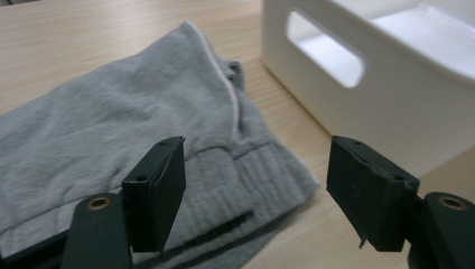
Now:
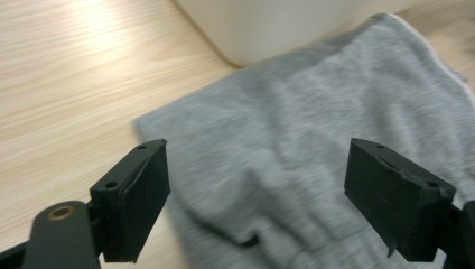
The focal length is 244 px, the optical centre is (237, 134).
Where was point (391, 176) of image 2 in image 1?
on the gripper
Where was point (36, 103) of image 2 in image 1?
hidden
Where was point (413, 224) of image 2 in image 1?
on the gripper
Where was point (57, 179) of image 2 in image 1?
out of view
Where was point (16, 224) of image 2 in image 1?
out of view
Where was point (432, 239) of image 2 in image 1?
on the gripper
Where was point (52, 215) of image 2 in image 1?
on the gripper
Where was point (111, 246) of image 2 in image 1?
on the gripper
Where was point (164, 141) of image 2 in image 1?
on the gripper
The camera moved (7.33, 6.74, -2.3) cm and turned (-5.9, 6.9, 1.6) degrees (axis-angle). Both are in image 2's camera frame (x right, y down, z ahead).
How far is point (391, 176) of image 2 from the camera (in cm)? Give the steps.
Same point in image 1: it moves with the camera, so can't triangulate
Depth by eye ≈ 7.3 cm
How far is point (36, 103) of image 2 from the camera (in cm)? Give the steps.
Same point in image 1: hidden, so can't triangulate
Depth by eye ≈ 17.2 cm
